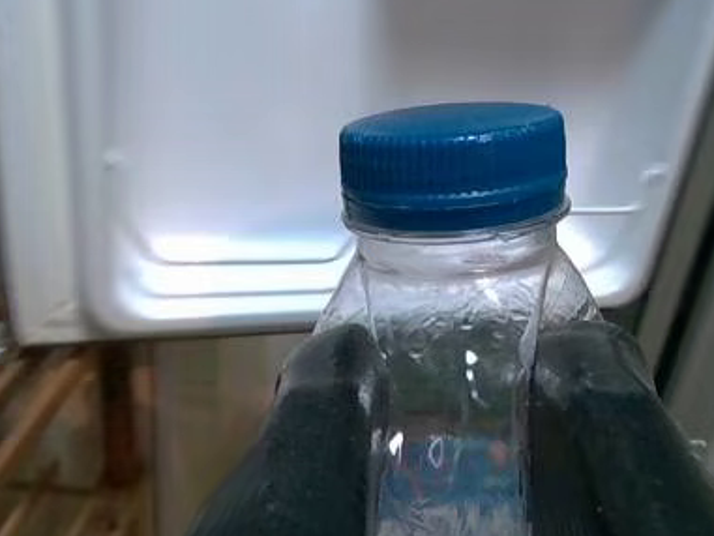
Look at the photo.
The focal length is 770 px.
Point to a blue cap.
Answer: (452, 165)
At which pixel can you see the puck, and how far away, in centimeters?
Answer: not in this picture
